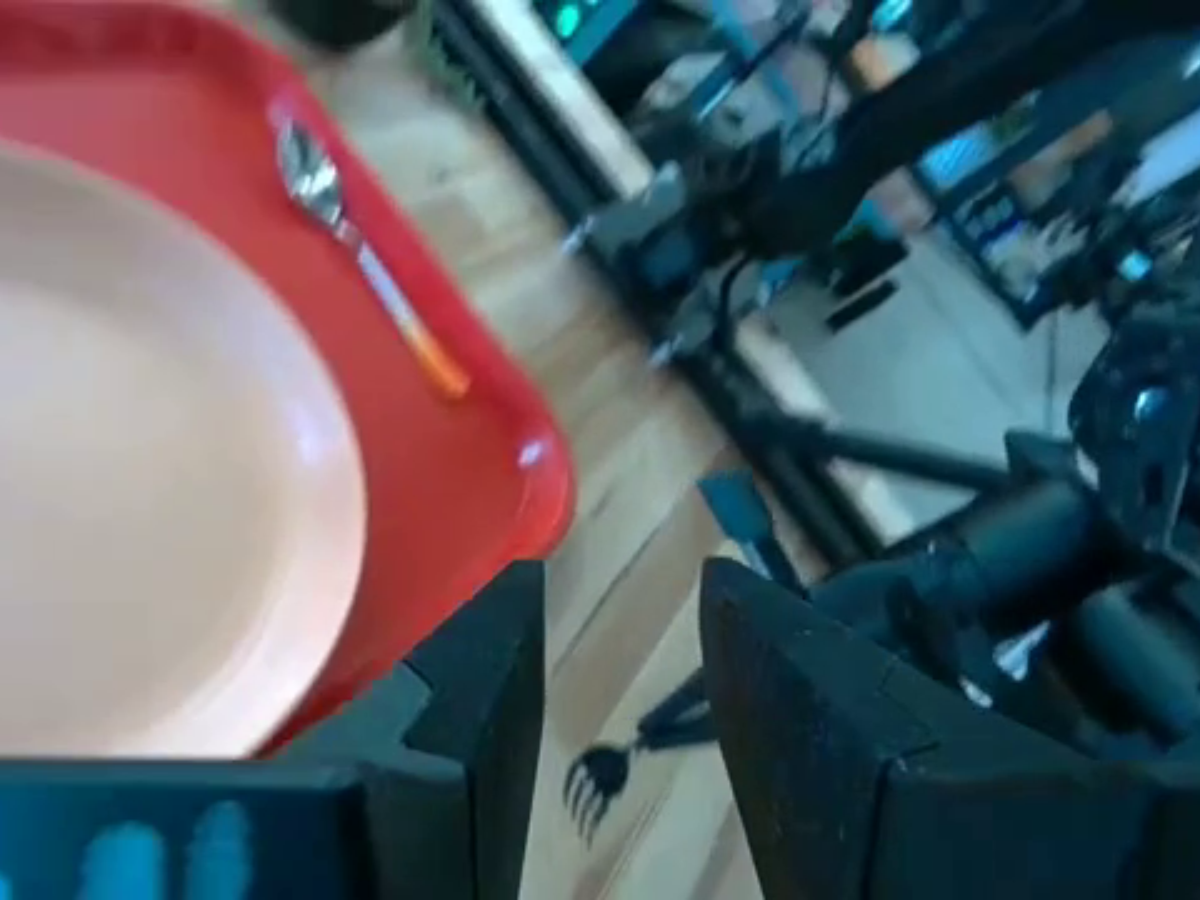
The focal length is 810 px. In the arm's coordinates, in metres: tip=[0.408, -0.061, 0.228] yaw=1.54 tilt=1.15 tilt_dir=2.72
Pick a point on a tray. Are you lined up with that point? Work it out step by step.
Tray: pixel (133, 86)
Spot straight below the gripper: (115, 865)
Error right in the image ≈ -0.105 m, after correcting for the viewing angle (in raw pixels, the point is right of the landing spot)
Error up in the image ≈ 0.346 m
Image right, in the arm's axes = (cos(yaw), sin(yaw)) = (cos(1.54), sin(1.54)) = (0.031, 1.000)
Image up, in the arm's axes = (-sin(yaw), cos(yaw)) = (-1.000, 0.031)
Move = error right × image right + error up × image up = -0.105 × (0.031, 1.000) + 0.346 × (-1.000, 0.031) = (-0.349, -0.094) m
New position = tip + move = (0.408, -0.061) + (-0.349, -0.094) = (0.059, -0.155) m
Distance to move = √((-0.349)² + (-0.094)²) = 0.361 m
Lined up (within 0.02 m)? 0.361 ≥ 0.02, so no
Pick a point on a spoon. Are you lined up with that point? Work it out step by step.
Spoon: pixel (311, 176)
Spot straight below the gripper: (115, 865)
Error right in the image ≈ -0.011 m, after correcting for the viewing angle (in raw pixels, the point is right of the landing spot)
Error up in the image ≈ 0.341 m
Image right, in the arm's axes = (cos(yaw), sin(yaw)) = (cos(1.54), sin(1.54)) = (0.031, 1.000)
Image up, in the arm's axes = (-sin(yaw), cos(yaw)) = (-1.000, 0.031)
Move = error right × image right + error up × image up = -0.011 × (0.031, 1.000) + 0.341 × (-1.000, 0.031) = (-0.341, 0.000) m
New position = tip + move = (0.408, -0.061) + (-0.341, 0.000) = (0.067, -0.061) m
Distance to move = √((-0.341)² + 0.000²) = 0.341 m
Lined up (within 0.02 m)? 0.341 ≥ 0.02, so no
